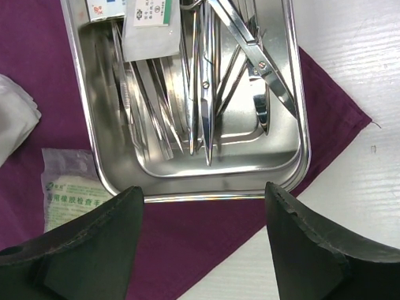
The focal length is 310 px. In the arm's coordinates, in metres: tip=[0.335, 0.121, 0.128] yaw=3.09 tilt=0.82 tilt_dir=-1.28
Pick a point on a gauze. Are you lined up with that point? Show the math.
Gauze: pixel (3, 118)
Going straight down, the gripper lands at: (250, 161)
Offset right in the image ~ -0.243 m
Offset up in the image ~ 0.037 m
Image right, in the arm's axes = (cos(yaw), sin(yaw)) = (cos(3.09), sin(3.09)) = (-0.999, 0.052)
Image up, in the arm's axes = (-sin(yaw), cos(yaw)) = (-0.052, -0.999)
Move = offset right * image right + offset up * image up = -0.243 * (-0.999, 0.052) + 0.037 * (-0.052, -0.999) = (0.241, -0.050) m
Goal = tip + move = (0.335, 0.121) + (0.241, -0.050) = (0.576, 0.071) m
Length of the move = sqrt(0.241**2 + (-0.050)**2) = 0.246 m
Lined up (within 0.02 m)? 0.246 >= 0.02, so no
